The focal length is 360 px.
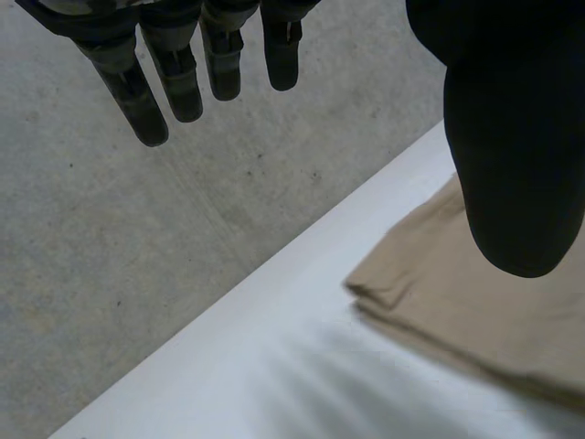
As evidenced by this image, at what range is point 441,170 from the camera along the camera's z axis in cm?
53.6

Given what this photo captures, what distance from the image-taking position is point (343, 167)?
2.460ft

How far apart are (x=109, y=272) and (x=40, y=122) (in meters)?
0.250

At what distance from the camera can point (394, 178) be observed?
0.653 meters

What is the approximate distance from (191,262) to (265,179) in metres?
0.203

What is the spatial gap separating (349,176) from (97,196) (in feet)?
1.551

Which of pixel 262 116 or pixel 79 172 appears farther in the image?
pixel 262 116

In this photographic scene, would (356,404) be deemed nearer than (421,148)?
Yes

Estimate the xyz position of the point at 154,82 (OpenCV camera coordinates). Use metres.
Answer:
(-0.233, -0.236, 0.601)

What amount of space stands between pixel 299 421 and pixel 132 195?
46.7cm

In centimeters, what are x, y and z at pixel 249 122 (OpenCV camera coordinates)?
(-8.3, -18.8, 67.0)

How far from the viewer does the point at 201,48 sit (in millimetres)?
633

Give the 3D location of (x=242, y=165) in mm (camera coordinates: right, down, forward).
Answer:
(-94, -106, 664)

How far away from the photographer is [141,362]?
58.8 cm

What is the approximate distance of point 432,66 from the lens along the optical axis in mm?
852

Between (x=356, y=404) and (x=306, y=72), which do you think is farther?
(x=306, y=72)

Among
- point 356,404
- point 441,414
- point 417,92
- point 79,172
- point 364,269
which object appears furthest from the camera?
point 417,92

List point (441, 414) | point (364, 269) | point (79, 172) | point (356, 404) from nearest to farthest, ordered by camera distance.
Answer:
point (441, 414)
point (356, 404)
point (364, 269)
point (79, 172)

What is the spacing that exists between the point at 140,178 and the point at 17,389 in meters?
0.358

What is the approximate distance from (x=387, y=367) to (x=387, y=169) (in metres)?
0.557

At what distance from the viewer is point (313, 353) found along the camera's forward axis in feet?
1.039

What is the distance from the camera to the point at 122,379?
0.568 m

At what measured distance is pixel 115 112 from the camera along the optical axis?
57.9 cm
